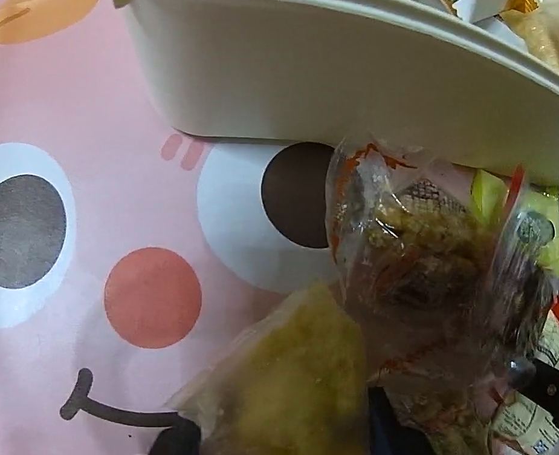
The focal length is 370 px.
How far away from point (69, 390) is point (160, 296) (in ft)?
0.154

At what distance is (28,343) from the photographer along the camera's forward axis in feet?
0.337

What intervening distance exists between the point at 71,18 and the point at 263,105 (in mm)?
105

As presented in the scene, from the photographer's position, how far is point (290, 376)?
9.9cm

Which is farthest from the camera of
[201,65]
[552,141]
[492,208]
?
[492,208]

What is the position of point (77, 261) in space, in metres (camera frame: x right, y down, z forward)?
(-0.068, 0.008, 0.112)

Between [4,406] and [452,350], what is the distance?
16.8 cm

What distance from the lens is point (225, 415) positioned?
9.2cm

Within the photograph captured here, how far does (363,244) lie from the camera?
0.111 meters

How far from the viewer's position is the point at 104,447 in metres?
0.103

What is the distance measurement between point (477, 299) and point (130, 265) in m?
0.121

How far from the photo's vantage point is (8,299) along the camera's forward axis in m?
0.103

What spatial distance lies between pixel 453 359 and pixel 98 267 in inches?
5.14

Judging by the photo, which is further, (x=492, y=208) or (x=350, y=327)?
(x=492, y=208)

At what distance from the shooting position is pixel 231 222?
0.127 metres

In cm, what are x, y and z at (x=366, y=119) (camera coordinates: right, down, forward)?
(2.6, -3.4, 10.9)

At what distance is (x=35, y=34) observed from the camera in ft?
0.388

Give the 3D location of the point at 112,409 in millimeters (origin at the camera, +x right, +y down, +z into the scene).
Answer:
(-58, 59, 107)

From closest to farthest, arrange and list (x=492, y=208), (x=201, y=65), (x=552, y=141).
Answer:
1. (x=201, y=65)
2. (x=552, y=141)
3. (x=492, y=208)

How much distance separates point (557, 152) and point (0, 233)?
0.203 m

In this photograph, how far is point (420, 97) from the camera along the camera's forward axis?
88 mm

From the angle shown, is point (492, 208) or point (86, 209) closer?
point (86, 209)

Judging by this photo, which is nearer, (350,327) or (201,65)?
(201,65)
